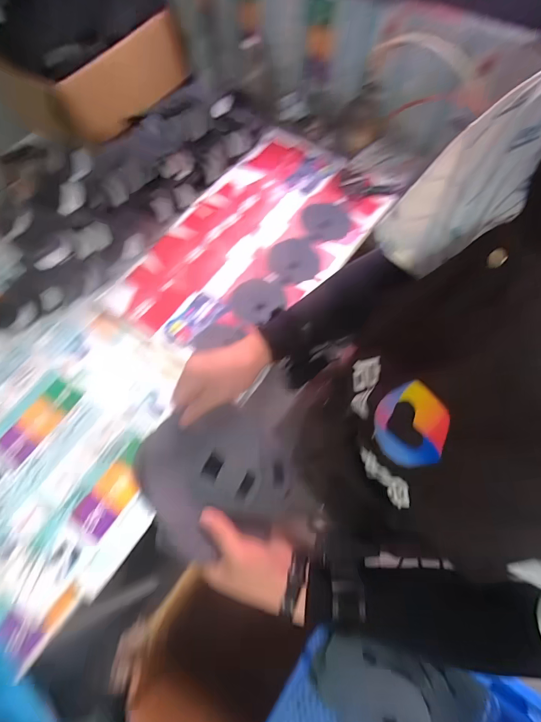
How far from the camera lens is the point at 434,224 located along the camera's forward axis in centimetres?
36.5

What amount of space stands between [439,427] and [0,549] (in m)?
0.905

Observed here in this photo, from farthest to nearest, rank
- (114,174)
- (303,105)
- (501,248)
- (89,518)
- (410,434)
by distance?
(303,105) → (114,174) → (89,518) → (410,434) → (501,248)

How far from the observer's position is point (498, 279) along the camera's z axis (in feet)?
0.879

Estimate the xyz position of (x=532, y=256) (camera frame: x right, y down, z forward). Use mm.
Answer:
(177, -70, 249)

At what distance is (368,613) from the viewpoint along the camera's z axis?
398mm

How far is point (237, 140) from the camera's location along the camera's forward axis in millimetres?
1189

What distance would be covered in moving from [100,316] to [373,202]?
0.851 meters

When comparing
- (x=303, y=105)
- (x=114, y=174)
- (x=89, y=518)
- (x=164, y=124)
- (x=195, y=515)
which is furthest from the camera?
(x=303, y=105)

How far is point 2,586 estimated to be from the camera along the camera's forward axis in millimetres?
728

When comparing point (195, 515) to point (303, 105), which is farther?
point (303, 105)

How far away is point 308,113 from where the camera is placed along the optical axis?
4.478ft

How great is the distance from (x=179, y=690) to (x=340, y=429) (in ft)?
2.565

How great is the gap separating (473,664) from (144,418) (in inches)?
28.30

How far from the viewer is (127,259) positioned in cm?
101.8

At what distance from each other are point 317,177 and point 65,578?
1.226 metres

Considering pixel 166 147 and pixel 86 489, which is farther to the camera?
pixel 166 147

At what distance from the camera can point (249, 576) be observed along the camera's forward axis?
16.41 inches

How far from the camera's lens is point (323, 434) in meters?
0.548

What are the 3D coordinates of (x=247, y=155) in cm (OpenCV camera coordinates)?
(-7.6, -68.7, 122.8)

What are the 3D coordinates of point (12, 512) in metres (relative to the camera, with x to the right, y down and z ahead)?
(-0.556, 0.326, 0.794)

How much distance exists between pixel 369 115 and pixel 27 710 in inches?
67.21

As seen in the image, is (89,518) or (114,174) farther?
(114,174)
